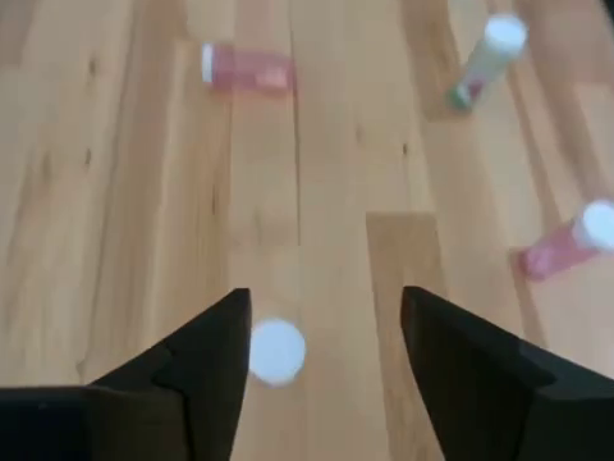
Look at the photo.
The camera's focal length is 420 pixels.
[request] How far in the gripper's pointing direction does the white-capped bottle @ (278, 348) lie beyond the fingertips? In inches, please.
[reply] The white-capped bottle @ (278, 348): 2.0 in.
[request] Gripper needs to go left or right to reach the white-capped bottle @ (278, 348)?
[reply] From what I can see, left.
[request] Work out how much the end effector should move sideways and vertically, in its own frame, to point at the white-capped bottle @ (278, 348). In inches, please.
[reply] Move the gripper 0.6 in left and 1.9 in down.
